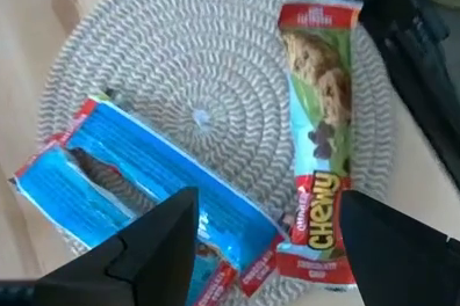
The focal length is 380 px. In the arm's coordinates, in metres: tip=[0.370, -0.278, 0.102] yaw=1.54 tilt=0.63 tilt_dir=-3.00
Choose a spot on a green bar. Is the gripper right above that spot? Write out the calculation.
Green bar: pixel (316, 140)
Where the gripper would land: (285, 224)
Error right in the image ≈ 0.016 m
Error up in the image ≈ 0.037 m
Image right, in the arm's axes = (cos(yaw), sin(yaw)) = (cos(1.54), sin(1.54)) = (0.031, 1.000)
Image up, in the arm's axes = (-sin(yaw), cos(yaw)) = (-1.000, 0.031)
Move = error right × image right + error up × image up = 0.016 × (0.031, 1.000) + 0.037 × (-1.000, 0.031) = (-0.037, 0.017) m
Goal = tip + move = (0.370, -0.278) + (-0.037, 0.017) = (0.333, -0.261) m
Length of the move = √((-0.037)² + 0.017²) = 0.041 m
Lined up (within 0.02 m)? 0.041 ≥ 0.02, so no
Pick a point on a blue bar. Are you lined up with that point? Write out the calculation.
Blue bar: pixel (169, 177)
Where the gripper would land: (285, 224)
Error right in the image ≈ -0.056 m
Error up in the image ≈ 0.022 m
Image right, in the arm's axes = (cos(yaw), sin(yaw)) = (cos(1.54), sin(1.54)) = (0.031, 1.000)
Image up, in the arm's axes = (-sin(yaw), cos(yaw)) = (-1.000, 0.031)
Move = error right × image right + error up × image up = -0.056 × (0.031, 1.000) + 0.022 × (-1.000, 0.031) = (-0.024, -0.055) m
Goal = tip + move = (0.370, -0.278) + (-0.024, -0.055) = (0.346, -0.333) m
Length of the move = √((-0.024)² + (-0.055)²) = 0.060 m
Lined up (within 0.02 m)? 0.060 ≥ 0.02, so no
